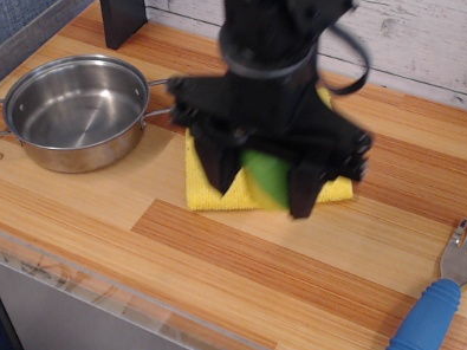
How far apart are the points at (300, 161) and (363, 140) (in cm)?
3.3
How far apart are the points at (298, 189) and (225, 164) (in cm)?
4.6
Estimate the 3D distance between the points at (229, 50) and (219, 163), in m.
0.082
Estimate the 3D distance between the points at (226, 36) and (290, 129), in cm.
5.6
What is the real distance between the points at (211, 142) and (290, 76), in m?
0.064
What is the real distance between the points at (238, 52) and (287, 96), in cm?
3.1
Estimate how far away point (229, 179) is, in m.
0.394
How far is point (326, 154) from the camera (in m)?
0.338
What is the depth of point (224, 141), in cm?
36.4
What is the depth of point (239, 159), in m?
0.400
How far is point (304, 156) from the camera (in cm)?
34.6
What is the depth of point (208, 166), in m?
0.370
